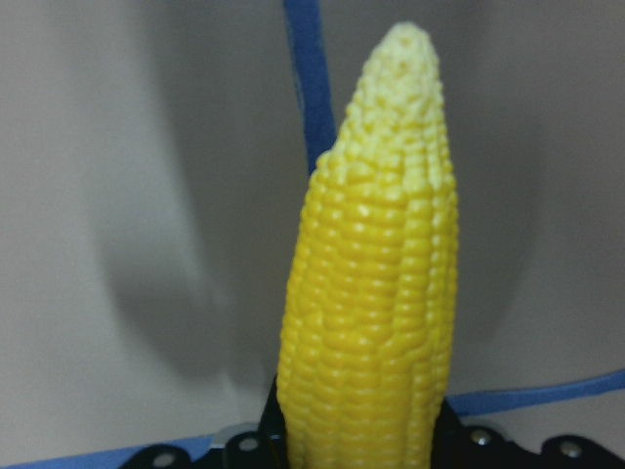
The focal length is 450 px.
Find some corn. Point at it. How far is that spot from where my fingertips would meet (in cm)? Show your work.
Where the fingertips would meet: at (350, 398), depth ~ 16.0 cm
Corn: at (365, 352), depth ~ 11.2 cm
Forward = object depth - fingertip depth = 11.2 - 16.0 = -4.8 cm
Right of the fingertips ~ 0.0 cm
Down from the fingertips ~ -2.9 cm
Straight-line distance = sqrt(forward**2 + right**2 + down**2) = sqrt((-4.8)**2 + 0.0**2 + (-2.9)**2) = 5.6 cm
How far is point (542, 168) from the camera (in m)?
0.15
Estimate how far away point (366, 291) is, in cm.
10.9
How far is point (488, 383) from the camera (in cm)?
17.0
